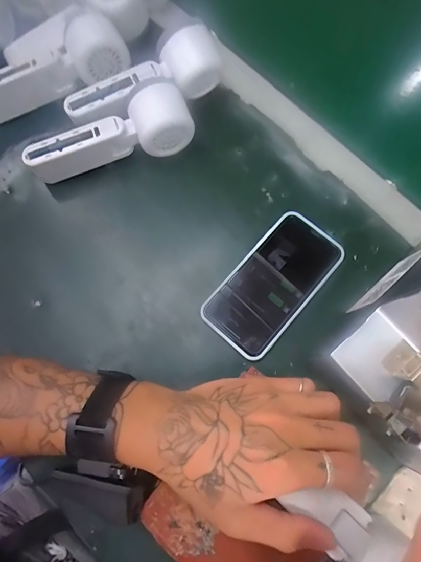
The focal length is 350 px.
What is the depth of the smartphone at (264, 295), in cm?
34.5
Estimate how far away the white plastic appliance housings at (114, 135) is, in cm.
35.6
